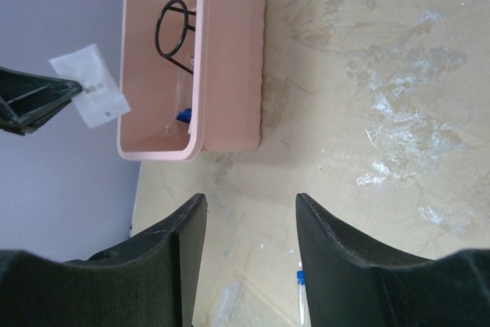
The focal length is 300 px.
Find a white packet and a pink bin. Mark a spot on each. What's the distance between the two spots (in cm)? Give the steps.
White packet: at (101, 102), depth ≈ 38.2 cm
Pink bin: at (219, 52), depth ≈ 37.1 cm
Offset in the image plane ≈ 16.6 cm
Depth offset = 38.2 − 37.1 = 1.1 cm
Straight-line distance = √(offset in the image plane² + depth offset²) = √(16.6² + 1.1²) = 16.6 cm
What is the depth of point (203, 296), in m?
0.554
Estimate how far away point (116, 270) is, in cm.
5.2
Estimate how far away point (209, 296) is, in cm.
54.0
